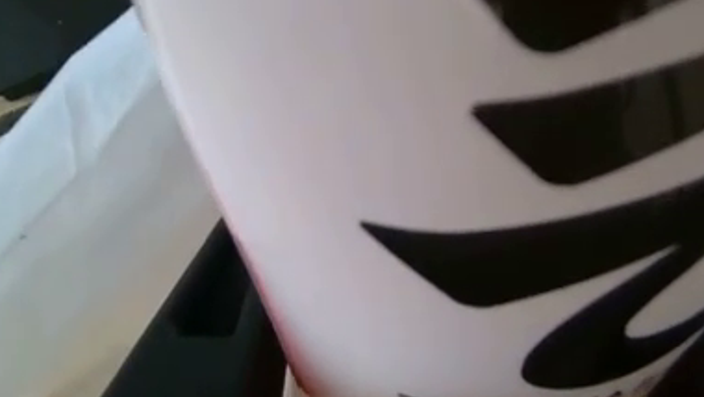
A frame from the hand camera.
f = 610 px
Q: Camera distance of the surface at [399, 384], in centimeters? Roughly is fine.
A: The surface at [399, 384] appears at a camera distance of 7cm.
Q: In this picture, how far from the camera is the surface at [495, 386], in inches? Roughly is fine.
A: Measured from the camera, the surface at [495, 386] is 3in away.
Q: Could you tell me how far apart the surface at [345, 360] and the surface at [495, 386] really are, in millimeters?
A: A straight line from the surface at [345, 360] to the surface at [495, 386] would be 17mm long.
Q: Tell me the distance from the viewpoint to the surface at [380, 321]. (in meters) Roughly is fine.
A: The surface at [380, 321] is at a depth of 0.06m.
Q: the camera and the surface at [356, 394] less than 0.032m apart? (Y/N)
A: N
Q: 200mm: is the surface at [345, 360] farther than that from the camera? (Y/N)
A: N
